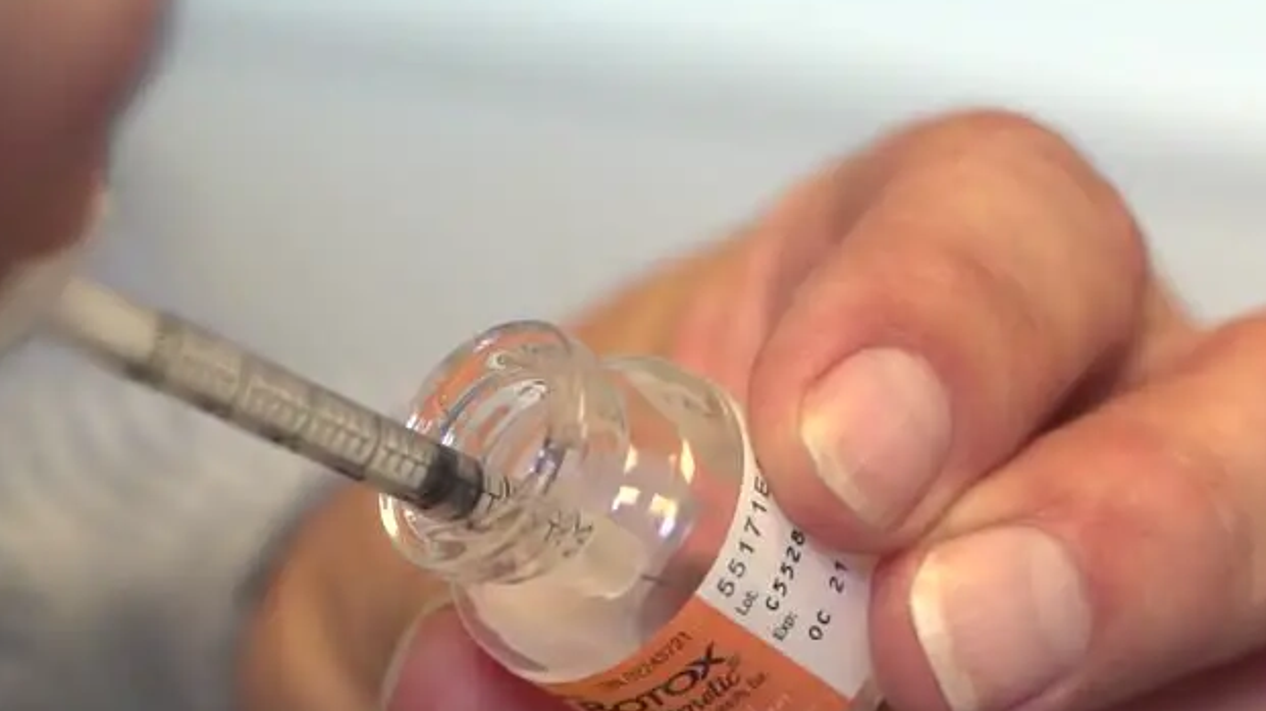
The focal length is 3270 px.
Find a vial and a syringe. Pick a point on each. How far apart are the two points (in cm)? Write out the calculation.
Vial: pixel (643, 557), depth: about 21.5 cm
Syringe: pixel (270, 398), depth: about 20.8 cm
Gap across the image: about 2.6 cm
Depth gap = 21.5 - 20.8 = 0.7 cm
Distance = sqrt(gap across the image^2 + depth gap^2) = sqrt(2.6^2 + 0.7^2) = 2.7 cm
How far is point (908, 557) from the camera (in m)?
0.217
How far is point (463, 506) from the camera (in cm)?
21.1
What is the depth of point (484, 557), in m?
0.213
